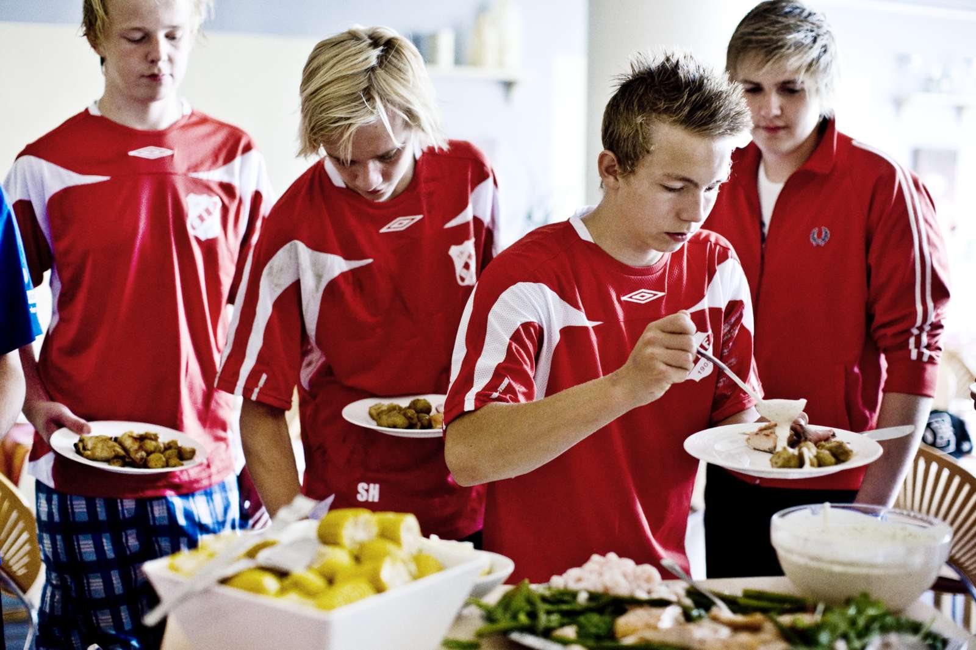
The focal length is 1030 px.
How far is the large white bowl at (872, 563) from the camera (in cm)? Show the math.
Edge pixels: (771, 538), (948, 559)
Real span across the view ≈ 20.9 cm
Apparent span = sqrt((948 - 771)^2 + (559 - 538)^2) = 178 px
Distance = focal length * real span / apparent span = 1030 * 20.9 / 178 = 120.9 cm
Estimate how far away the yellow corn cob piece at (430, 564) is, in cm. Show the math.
Edge pixels: (415, 566), (443, 566)
Real span across the view ≈ 3.3 cm
Apparent span = 443 - 415 = 28 px
Distance = focal length * real span / apparent span = 1030 * 3.3 / 28 = 121.4 cm
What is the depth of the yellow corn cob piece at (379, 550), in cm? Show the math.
Edge pixels: (355, 554), (400, 547)
Real span across the view ≈ 5.1 cm
Apparent span = sqrt((400 - 355)^2 + (554 - 547)^2) = 46 px
Distance = focal length * real span / apparent span = 1030 * 5.1 / 46 = 114.2 cm
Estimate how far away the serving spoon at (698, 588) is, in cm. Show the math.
Edge pixels: (661, 559), (732, 613)
Real span across the view ≈ 11.0 cm
Apparent span = sqrt((732 - 661)^2 + (613 - 559)^2) = 89 px
Distance = focal length * real span / apparent span = 1030 * 11.0 / 89 = 127.3 cm
